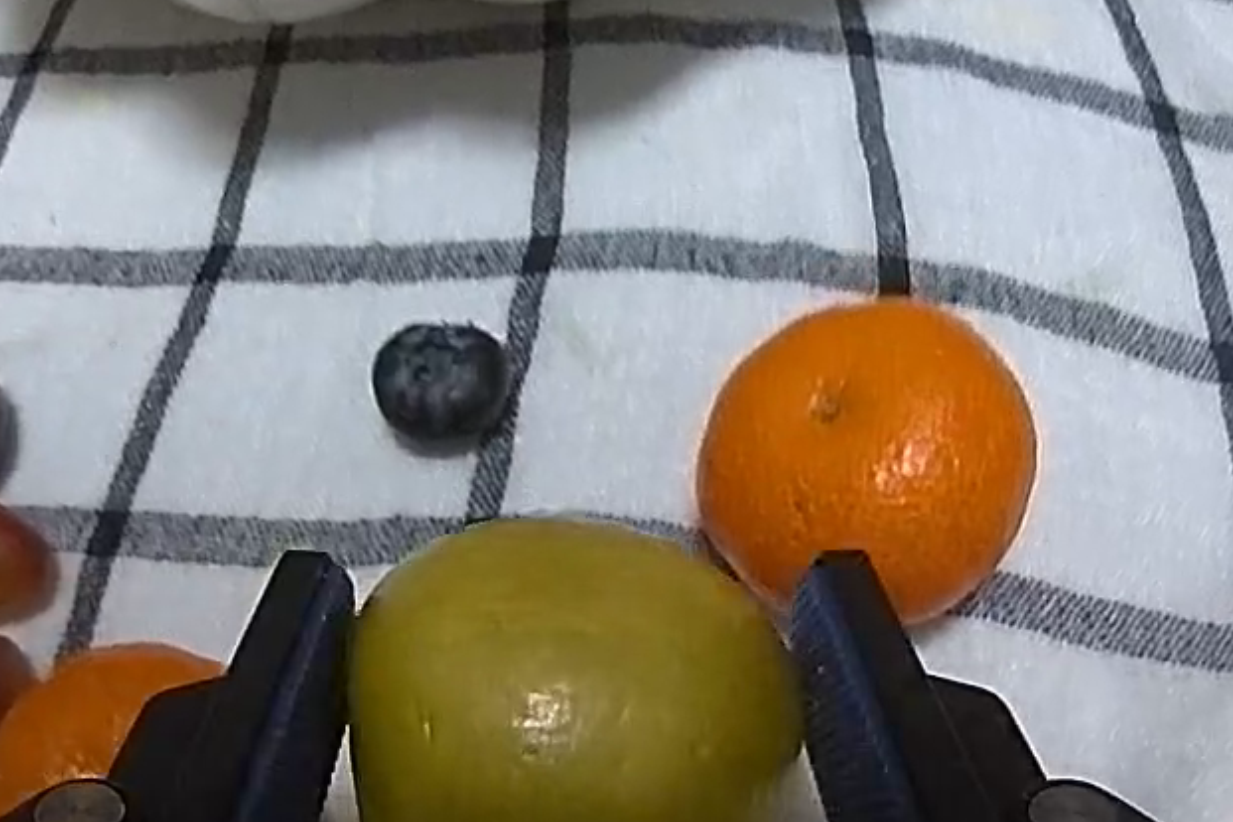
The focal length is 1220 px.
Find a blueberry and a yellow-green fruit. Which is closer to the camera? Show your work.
Blueberry: pixel (441, 384), depth ≈ 18.5 cm
Yellow-green fruit: pixel (576, 751), depth ≈ 9.3 cm
Depths: 9.3 < 18.5
Closer to the camera: yellow-green fruit
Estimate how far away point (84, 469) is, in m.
0.193
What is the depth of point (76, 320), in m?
0.211
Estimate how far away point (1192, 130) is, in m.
0.210
